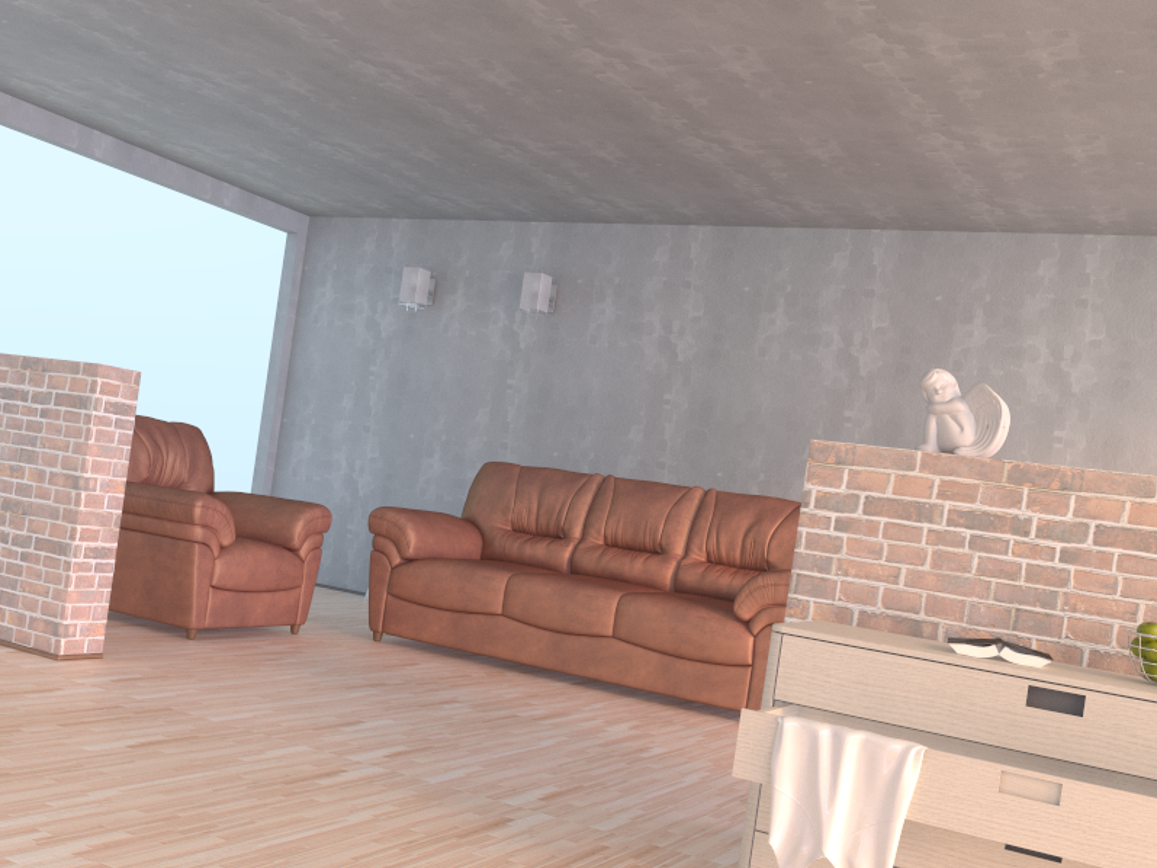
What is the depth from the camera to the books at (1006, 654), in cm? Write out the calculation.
Edge pixels: (949, 642), (1051, 659)
True size across the view ~ 22.1 cm
Size in the image = sqrt((1051 - 949)**2 + (659 - 642)**2) = 103 px
Focal length ~ 1290 px
Distance from the camera = focal length * true size / size in the image = 1290 * 22.1 / 103 = 276.8 cm
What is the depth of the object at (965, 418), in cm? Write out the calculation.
Edge pixels: (926, 418), (1010, 418)
True size across the view ~ 20.8 cm
Size in the image = 1010 - 926 = 84 px
Distance from the camera = focal length * true size / size in the image = 1290 * 20.8 / 84 = 319.4 cm
